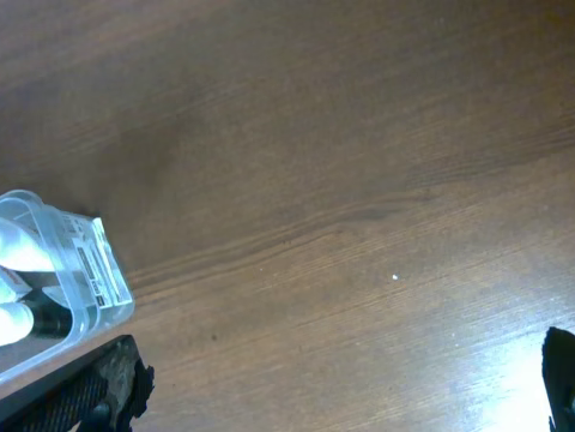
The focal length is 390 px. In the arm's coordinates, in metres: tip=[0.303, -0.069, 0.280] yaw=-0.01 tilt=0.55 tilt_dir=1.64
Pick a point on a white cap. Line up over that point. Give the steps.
White cap: at (6, 319)
Going straight down, the gripper lands at: (340, 286)
Gap right in the image ≈ -0.243 m
Gap up in the image ≈ -0.021 m
Image right, in the arm's axes = (cos(yaw), sin(yaw)) = (cos(-0.01), sin(-0.01)) = (1.000, -0.010)
Image up, in the arm's axes = (-sin(yaw), cos(yaw)) = (0.010, 1.000)
Move = gap right * image right + gap up * image up = -0.243 * (1.000, -0.010) + (-0.021) * (0.010, 1.000) = (-0.243, -0.019) m
Target = tip + move = (0.303, -0.069) + (-0.243, -0.019) = (0.060, -0.088) m
Distance to move = sqrt((-0.243)^2 + (-0.019)^2) = 0.244 m
Already lined up (within 0.02 m)? 0.244 >= 0.02, so no
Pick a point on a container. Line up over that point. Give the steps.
Container: at (88, 276)
Going straight down, the gripper lands at: (340, 286)
Gap right in the image ≈ -0.217 m
Gap up in the image ≈ 0.009 m
Image right, in the arm's axes = (cos(yaw), sin(yaw)) = (cos(-0.01), sin(-0.01)) = (1.000, -0.010)
Image up, in the arm's axes = (-sin(yaw), cos(yaw)) = (0.010, 1.000)
Move = gap right * image right + gap up * image up = -0.217 * (1.000, -0.010) + 0.009 * (0.010, 1.000) = (-0.217, 0.011) m
Target = tip + move = (0.303, -0.069) + (-0.217, 0.011) = (0.086, -0.058) m
Distance to move = sqrt((-0.217)^2 + 0.011^2) = 0.217 m
Already lined up (within 0.02 m)? 0.217 >= 0.02, so no
